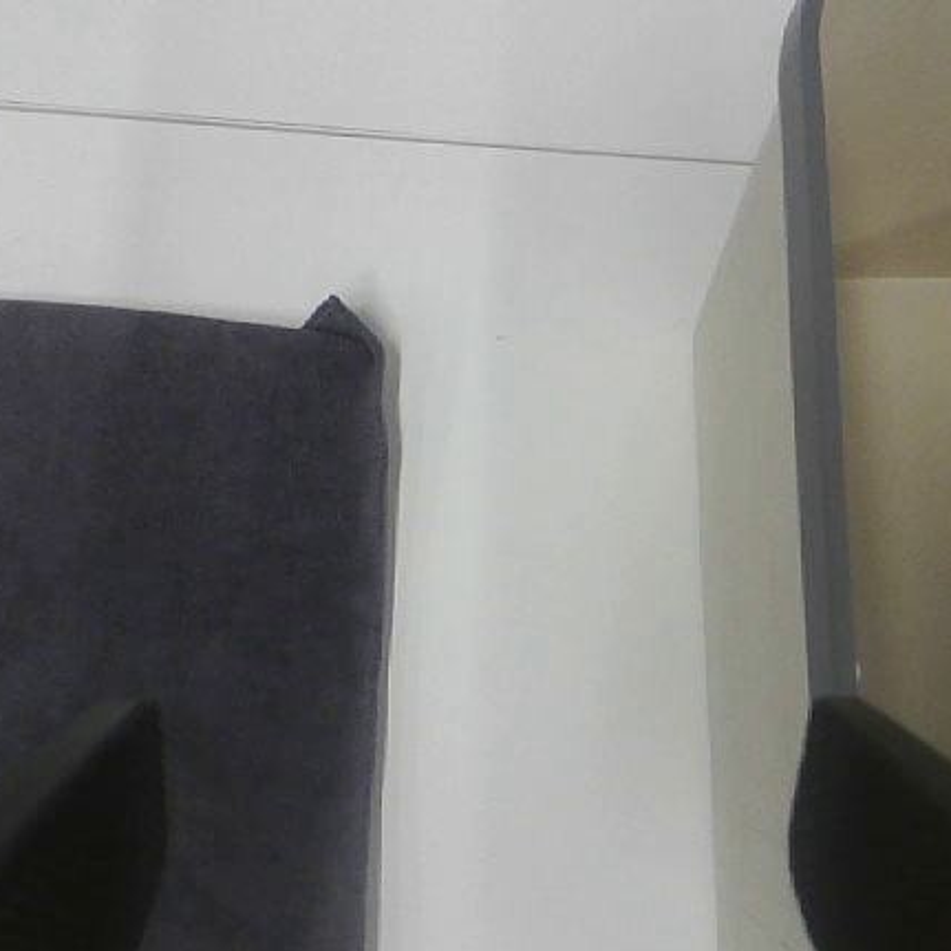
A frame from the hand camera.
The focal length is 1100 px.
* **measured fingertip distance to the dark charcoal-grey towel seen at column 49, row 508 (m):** 0.317
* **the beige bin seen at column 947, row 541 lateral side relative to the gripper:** right
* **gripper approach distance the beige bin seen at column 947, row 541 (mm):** 252
